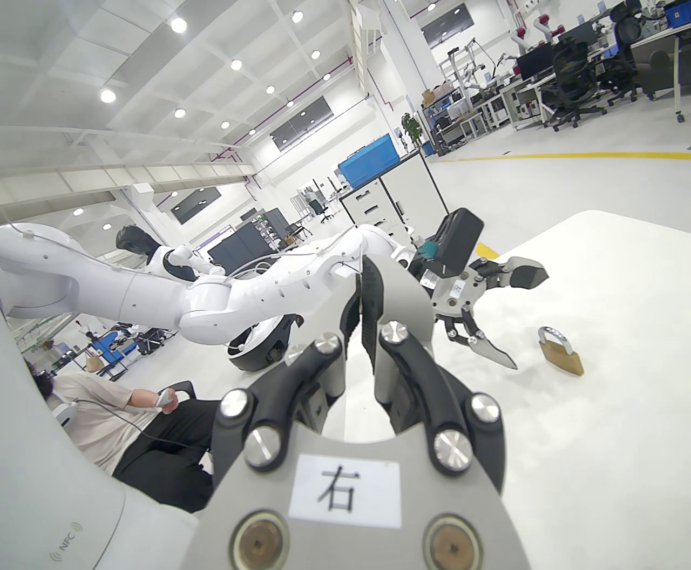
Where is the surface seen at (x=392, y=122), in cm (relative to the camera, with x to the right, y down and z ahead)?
(96.4, -375.2, 645.8)

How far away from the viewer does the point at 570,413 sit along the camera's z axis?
10.02 inches

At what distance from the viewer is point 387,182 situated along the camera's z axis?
2.095 meters

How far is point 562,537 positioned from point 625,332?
0.228 meters

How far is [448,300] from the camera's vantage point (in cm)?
31.8

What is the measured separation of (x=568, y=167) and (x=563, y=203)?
0.762 metres

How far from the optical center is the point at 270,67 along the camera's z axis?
16.618 ft

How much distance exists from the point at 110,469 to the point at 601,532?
145.1 centimetres

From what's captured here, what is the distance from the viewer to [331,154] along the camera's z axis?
6.346 meters

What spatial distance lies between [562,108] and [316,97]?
513.8cm

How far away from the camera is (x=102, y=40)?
8.437ft

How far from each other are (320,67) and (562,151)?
19.396 feet

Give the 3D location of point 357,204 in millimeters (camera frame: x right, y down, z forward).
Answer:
(34, -563, 2159)

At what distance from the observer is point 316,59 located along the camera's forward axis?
5.743 meters

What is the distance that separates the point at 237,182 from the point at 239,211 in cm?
79.7

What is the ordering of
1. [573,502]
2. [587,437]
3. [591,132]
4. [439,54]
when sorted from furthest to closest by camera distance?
[439,54]
[591,132]
[587,437]
[573,502]

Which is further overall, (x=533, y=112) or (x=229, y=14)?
(x=533, y=112)

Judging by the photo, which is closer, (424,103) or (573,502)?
(573,502)

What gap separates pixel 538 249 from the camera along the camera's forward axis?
1.632ft

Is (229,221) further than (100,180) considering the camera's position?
Yes

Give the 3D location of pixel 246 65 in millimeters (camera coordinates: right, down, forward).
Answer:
(-2044, -3889, 4633)

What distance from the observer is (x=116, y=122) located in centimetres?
393.9

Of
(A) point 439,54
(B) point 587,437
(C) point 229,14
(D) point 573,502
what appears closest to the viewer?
(D) point 573,502
